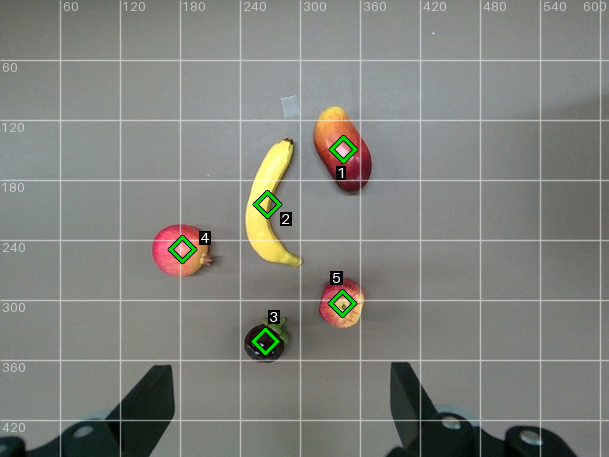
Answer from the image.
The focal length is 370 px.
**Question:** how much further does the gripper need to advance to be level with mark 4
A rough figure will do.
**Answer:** It's 14 in.

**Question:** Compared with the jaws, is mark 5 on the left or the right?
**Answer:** I'm going with right.

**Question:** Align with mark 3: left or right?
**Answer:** Confirmed: left.

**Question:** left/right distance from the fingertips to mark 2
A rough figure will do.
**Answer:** Around 2 in left.

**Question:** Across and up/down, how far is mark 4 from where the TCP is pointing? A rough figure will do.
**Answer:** Roughly 7 in left and 0 in up.

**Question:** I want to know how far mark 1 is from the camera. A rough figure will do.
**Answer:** Estimated at 20 in.

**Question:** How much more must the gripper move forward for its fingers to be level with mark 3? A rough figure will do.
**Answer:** Mark 3 is 15 in ahead.

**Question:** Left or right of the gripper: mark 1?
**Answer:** Right, judging by the image.

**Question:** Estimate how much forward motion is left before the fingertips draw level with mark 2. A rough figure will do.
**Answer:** 15 in ahead.

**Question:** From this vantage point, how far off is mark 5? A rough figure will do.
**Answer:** Around 21 in.

